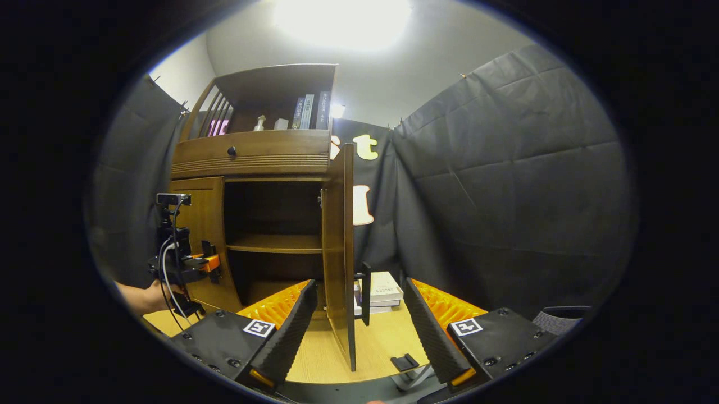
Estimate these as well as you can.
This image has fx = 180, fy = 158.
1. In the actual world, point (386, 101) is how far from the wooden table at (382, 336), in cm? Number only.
204.4
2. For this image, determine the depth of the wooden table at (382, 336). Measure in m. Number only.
0.453
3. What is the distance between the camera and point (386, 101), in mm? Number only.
1548
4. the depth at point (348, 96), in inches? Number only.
57.9
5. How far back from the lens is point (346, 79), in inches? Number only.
54.0
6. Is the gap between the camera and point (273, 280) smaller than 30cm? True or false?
false
